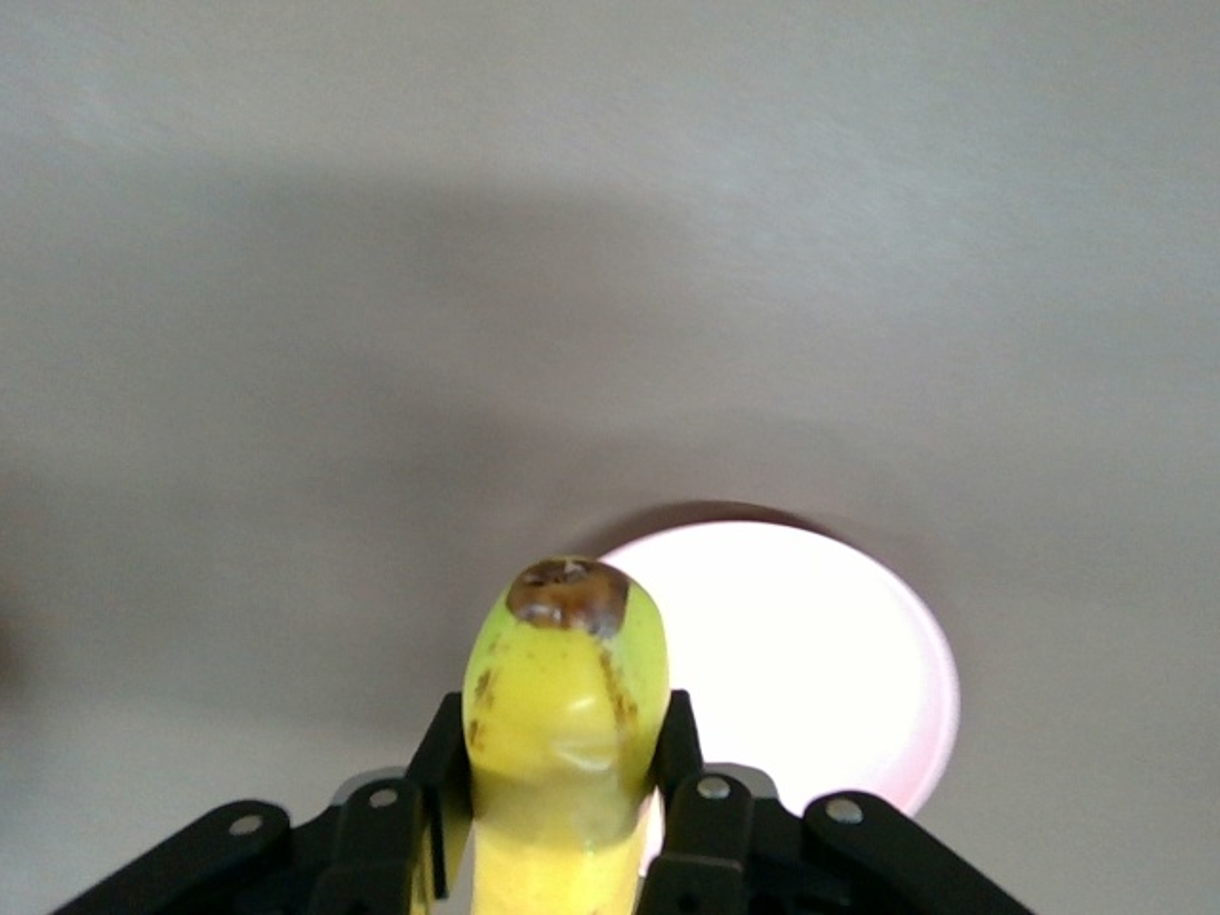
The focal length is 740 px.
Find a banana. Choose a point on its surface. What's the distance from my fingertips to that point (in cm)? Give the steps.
Where the fingertips would meet: at (566, 729), depth ≈ 16.4 cm
Banana: at (565, 687), depth ≈ 12.4 cm
Forward = object depth − fingertip depth = 12.4 − 16.4 = -4.0 cm
Right of the fingertips ≈ 0.2 cm
Down from the fingertips ≈ -2.2 cm
Distance = √(forward² + right² + down²) = √((-4.0)² + 0.2² + (-2.2)²) = 4.6 cm
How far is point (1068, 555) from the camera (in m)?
0.32
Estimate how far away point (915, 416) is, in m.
0.31
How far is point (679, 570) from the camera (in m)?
0.32
